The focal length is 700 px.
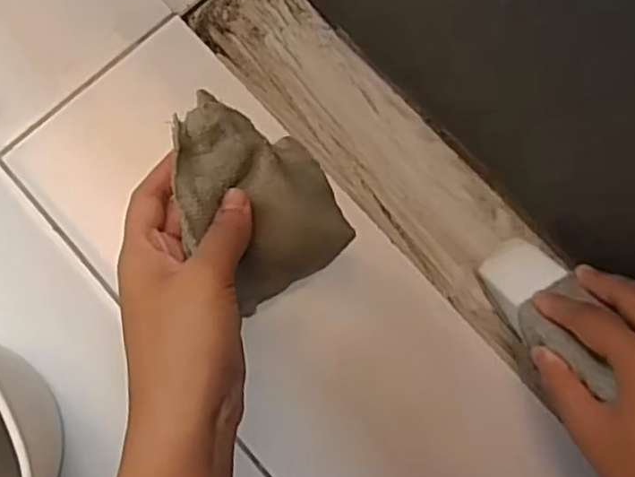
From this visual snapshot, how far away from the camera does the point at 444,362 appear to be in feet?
1.551

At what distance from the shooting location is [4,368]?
1.277ft

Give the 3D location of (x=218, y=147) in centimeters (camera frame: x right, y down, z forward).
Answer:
(-4.8, -4.4, 33.0)

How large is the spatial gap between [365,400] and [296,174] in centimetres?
19.2

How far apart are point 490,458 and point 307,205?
8.71 inches

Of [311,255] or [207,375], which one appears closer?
[207,375]

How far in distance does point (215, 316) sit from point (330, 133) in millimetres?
215

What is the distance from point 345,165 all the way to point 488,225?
10.0cm

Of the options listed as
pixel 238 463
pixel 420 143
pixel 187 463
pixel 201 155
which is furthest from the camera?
pixel 420 143

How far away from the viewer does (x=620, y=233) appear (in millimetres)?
432

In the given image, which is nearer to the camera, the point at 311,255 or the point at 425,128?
the point at 311,255

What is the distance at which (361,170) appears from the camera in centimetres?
46.3

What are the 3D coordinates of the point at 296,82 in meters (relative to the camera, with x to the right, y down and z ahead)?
(-0.016, -0.106, 0.467)

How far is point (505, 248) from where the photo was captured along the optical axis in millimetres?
451

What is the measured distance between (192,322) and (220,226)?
2.03 inches

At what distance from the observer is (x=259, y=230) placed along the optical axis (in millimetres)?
332

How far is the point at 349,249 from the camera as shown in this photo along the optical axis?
478 millimetres

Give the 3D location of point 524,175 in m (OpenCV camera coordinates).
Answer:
(0.130, -0.041, 0.459)

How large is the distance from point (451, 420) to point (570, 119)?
0.201 metres

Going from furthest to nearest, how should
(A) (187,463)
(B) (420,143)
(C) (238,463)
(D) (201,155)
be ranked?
(B) (420,143) → (C) (238,463) → (D) (201,155) → (A) (187,463)

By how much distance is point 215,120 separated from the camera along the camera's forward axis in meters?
0.330

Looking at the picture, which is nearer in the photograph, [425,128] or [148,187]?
[148,187]

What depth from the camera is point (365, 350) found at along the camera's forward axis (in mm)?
480
